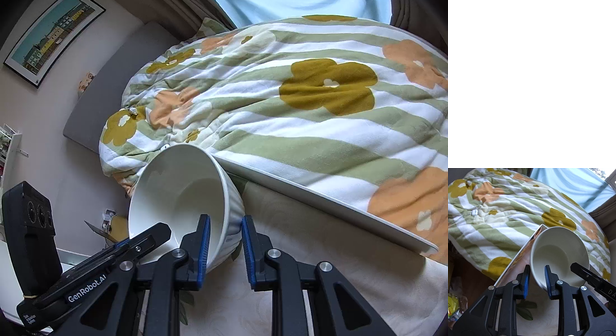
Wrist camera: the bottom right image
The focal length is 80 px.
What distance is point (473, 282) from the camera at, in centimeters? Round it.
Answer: Close to 55 cm.
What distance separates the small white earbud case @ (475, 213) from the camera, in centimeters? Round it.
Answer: Roughly 35 cm.
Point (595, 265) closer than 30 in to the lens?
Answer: Yes.
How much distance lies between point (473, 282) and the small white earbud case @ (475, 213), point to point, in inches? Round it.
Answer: Straight line: 23 in.
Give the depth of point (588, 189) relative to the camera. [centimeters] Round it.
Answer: Point (588, 189) sits about 64 cm away.
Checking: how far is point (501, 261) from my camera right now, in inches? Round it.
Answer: Maybe 13 in.
